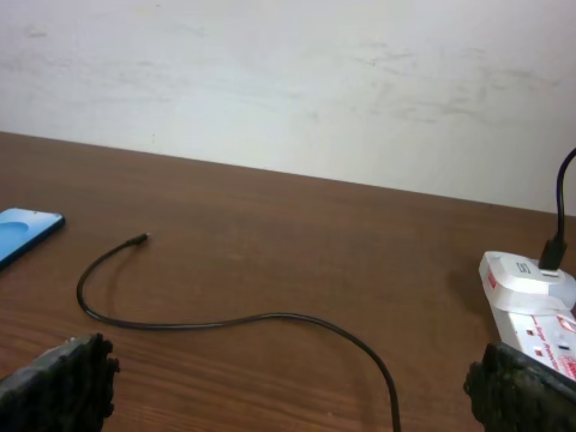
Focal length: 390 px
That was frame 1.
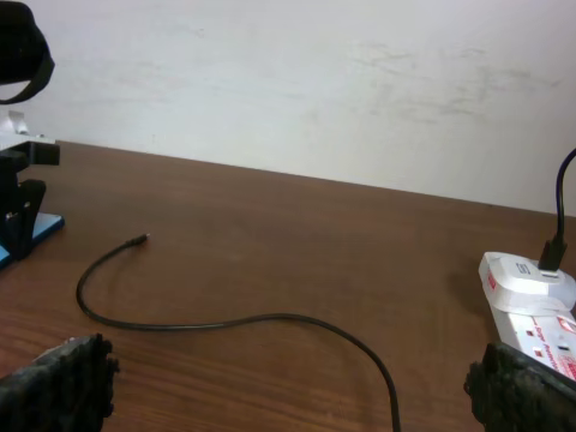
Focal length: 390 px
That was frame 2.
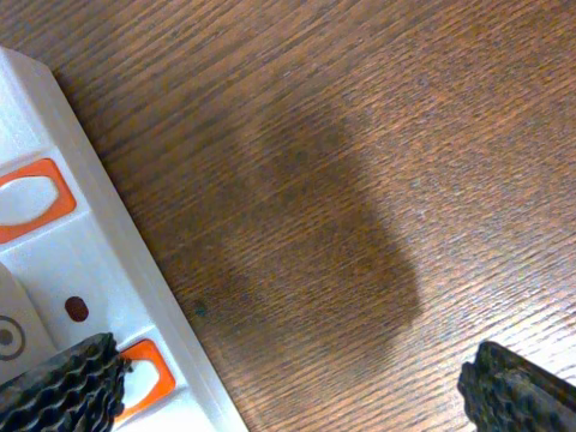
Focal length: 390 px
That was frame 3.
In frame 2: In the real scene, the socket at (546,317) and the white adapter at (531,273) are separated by 1.6 in, point to point.
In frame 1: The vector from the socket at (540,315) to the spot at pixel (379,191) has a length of 12.2 in.
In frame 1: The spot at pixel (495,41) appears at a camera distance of 19.5 in.
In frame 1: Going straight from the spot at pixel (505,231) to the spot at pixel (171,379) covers 18.2 in.
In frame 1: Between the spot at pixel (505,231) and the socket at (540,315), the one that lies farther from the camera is the spot at pixel (505,231).
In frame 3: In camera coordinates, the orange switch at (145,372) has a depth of 4.0 in.
